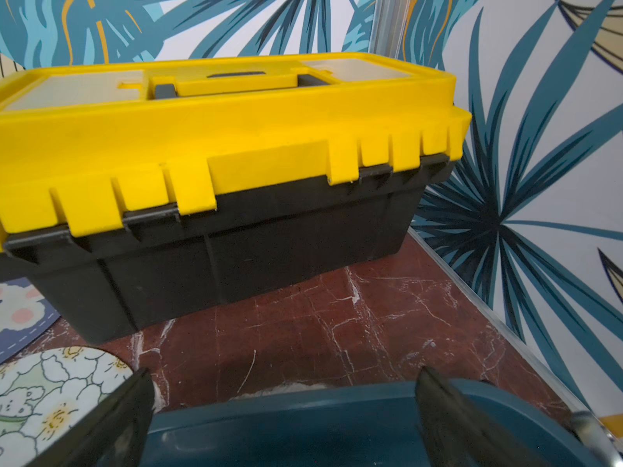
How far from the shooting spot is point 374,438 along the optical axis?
0.164 meters

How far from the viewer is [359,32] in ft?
1.372

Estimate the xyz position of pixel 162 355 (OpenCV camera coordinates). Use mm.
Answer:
(-128, 98, 214)

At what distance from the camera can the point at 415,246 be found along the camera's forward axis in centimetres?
34.7

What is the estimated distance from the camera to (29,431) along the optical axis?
0.164 m

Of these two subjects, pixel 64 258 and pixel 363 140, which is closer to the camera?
pixel 64 258

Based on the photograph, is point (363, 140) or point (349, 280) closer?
point (363, 140)

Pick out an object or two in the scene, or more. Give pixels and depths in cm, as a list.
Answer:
- dark teal storage box (280, 428): 14.0 cm
- white flower coaster (29, 396): 17.8 cm
- yellow-lidded black toolbox (199, 162): 14.8 cm

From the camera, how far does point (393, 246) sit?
313mm

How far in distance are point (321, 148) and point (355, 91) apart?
0.044 meters

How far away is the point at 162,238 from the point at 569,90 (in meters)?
0.340

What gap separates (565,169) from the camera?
0.254 m

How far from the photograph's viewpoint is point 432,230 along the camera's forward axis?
412 mm

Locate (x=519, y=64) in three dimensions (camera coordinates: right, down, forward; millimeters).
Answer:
(195, -150, 271)

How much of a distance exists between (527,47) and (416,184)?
162mm

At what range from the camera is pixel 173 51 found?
1.132 ft

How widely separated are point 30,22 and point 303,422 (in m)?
0.490

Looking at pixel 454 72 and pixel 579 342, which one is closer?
pixel 579 342
